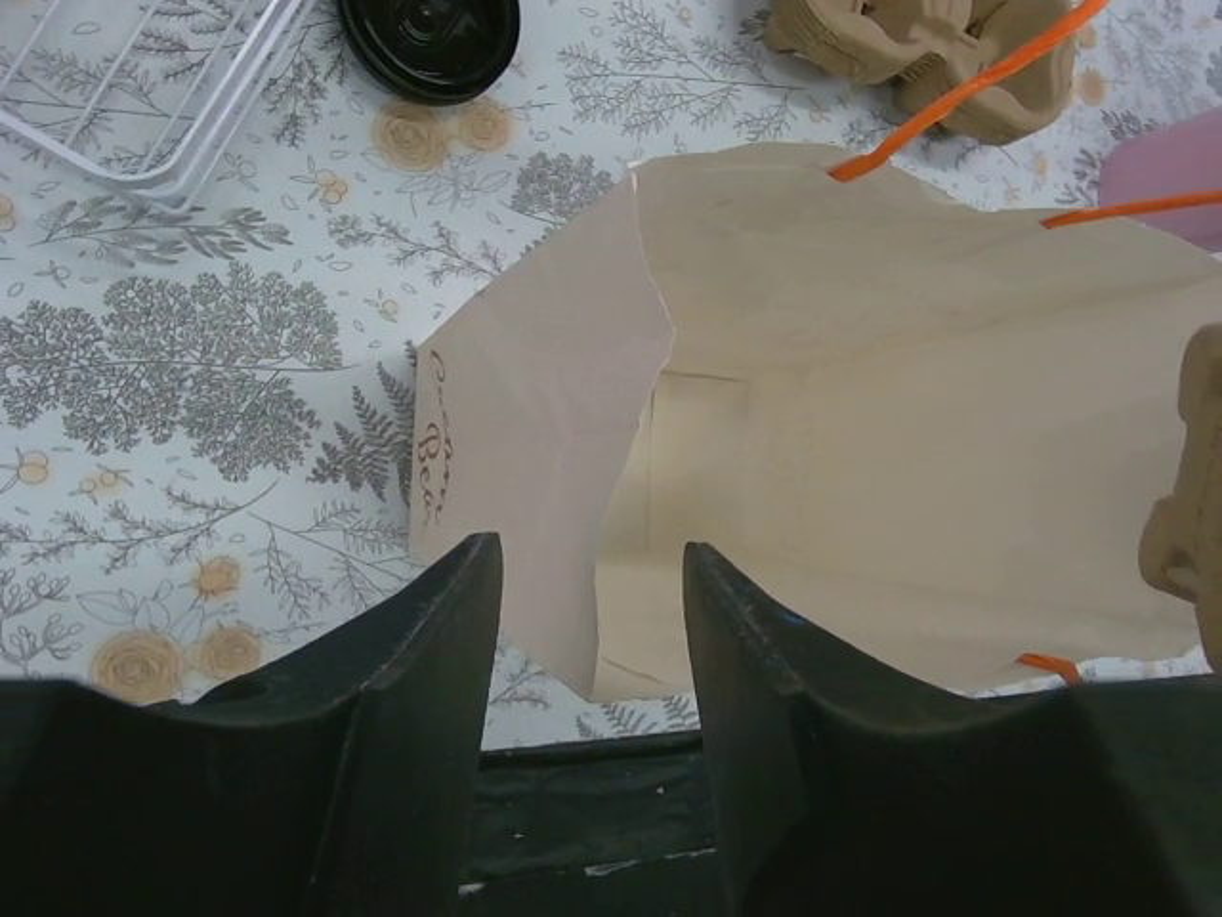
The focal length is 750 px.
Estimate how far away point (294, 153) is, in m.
0.38
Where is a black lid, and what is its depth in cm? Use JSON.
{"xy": [434, 52], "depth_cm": 38.0}
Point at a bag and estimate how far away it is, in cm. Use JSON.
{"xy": [892, 392], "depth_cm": 34.3}
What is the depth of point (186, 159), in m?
0.36
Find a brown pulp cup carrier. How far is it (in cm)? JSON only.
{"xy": [927, 42], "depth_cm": 44.0}
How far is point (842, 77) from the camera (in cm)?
45.1
